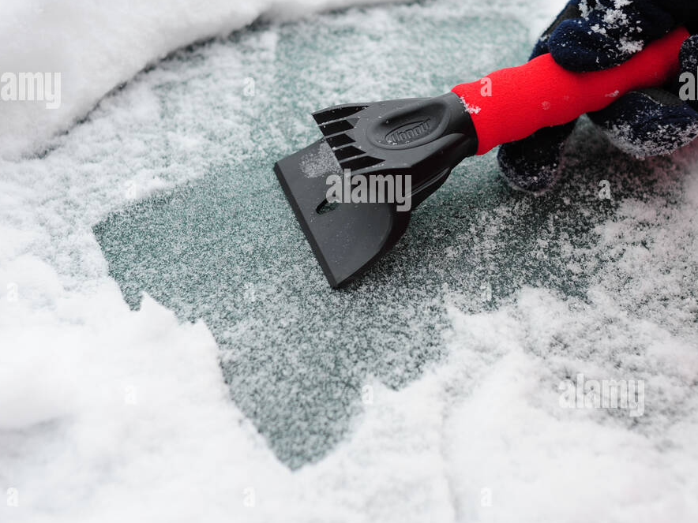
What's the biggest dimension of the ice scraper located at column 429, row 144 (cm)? 23.9
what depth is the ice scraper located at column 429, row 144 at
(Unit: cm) 40.7
